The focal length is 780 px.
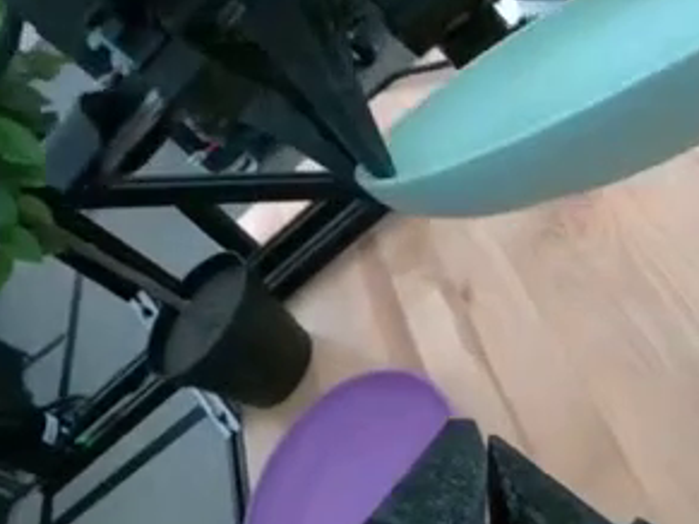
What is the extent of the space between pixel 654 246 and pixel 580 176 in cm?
31.6

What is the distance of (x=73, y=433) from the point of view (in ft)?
2.756

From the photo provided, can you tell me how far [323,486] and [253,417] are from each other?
0.138 meters

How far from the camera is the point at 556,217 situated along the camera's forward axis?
1.841 feet

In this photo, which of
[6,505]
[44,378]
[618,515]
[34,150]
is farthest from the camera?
[44,378]

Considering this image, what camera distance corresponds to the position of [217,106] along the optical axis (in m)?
0.285

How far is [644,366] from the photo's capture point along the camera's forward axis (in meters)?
0.443

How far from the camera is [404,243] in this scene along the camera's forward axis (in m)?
0.670

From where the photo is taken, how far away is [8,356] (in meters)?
3.501

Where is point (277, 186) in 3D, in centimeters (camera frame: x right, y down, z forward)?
(-6.1, -6.4, 67.9)

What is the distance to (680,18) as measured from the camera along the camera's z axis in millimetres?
282

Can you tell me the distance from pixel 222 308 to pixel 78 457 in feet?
1.084

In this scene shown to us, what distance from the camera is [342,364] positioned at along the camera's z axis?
25.12 inches

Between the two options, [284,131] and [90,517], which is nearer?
[284,131]

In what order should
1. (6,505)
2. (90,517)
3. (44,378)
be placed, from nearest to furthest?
(90,517)
(6,505)
(44,378)

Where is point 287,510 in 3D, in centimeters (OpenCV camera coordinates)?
(-4.5, 18.2, 56.0)

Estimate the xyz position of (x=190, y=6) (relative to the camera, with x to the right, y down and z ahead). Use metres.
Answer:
(-0.053, -0.085, 0.270)

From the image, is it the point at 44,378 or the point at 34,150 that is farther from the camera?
the point at 44,378

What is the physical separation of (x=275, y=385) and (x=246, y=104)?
15.55 inches

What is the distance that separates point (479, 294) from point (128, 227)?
13.73 inches

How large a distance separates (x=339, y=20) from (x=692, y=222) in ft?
0.967

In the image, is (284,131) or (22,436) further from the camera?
(22,436)

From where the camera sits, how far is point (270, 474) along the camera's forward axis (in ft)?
1.909
